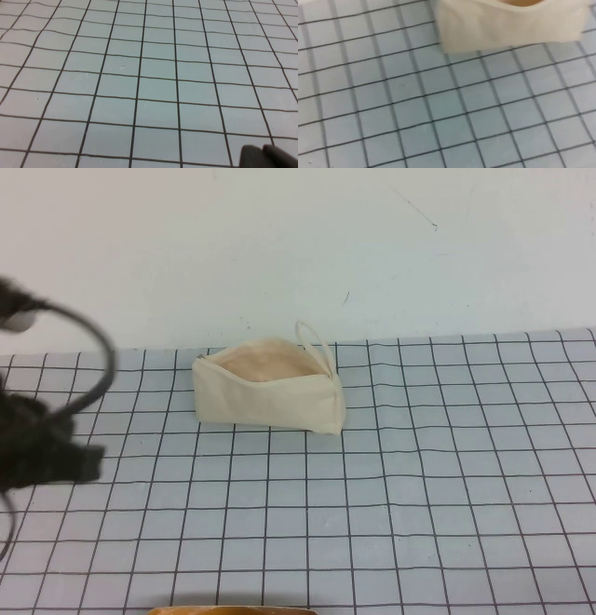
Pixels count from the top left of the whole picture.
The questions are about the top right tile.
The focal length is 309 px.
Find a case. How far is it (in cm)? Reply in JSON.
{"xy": [508, 16], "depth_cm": 38.9}
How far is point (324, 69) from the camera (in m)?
0.477
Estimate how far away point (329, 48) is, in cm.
48.8
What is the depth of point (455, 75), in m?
0.462
